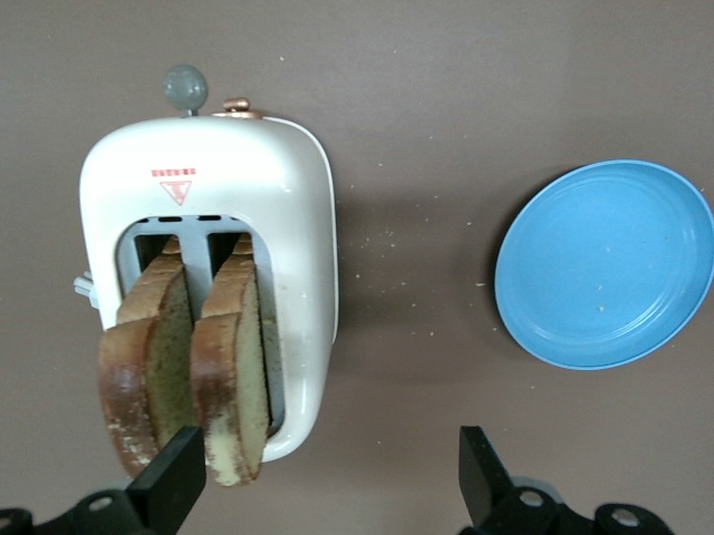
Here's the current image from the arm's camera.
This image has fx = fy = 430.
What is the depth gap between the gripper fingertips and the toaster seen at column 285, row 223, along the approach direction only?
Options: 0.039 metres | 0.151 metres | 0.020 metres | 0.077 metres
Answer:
0.077 metres
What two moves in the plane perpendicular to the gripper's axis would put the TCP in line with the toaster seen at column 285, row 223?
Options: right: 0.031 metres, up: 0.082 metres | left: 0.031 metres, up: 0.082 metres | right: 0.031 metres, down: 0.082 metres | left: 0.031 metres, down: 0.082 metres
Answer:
left: 0.031 metres, up: 0.082 metres
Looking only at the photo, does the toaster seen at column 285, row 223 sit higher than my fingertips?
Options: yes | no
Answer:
yes
